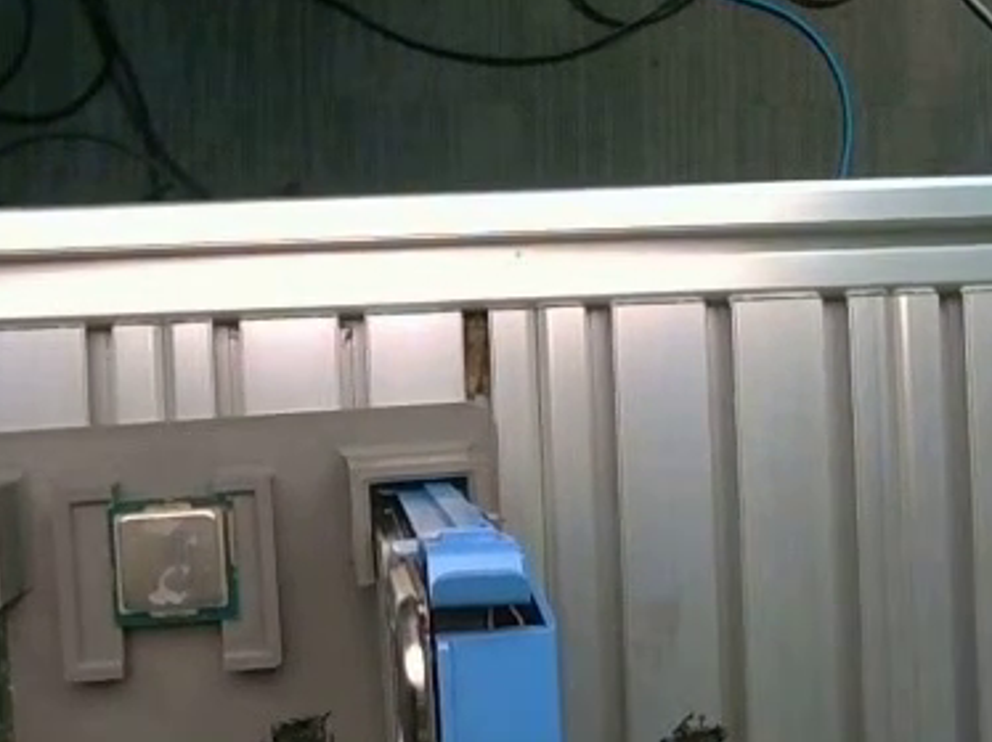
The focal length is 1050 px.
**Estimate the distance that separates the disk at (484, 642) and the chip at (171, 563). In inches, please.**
Best guess: 6.2 inches.

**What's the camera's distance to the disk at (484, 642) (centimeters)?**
About 17.5 centimeters from the camera.

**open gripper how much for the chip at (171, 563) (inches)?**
About 1.3 inches, judging by the image.

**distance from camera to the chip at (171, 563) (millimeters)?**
Estimated at 308 millimeters.

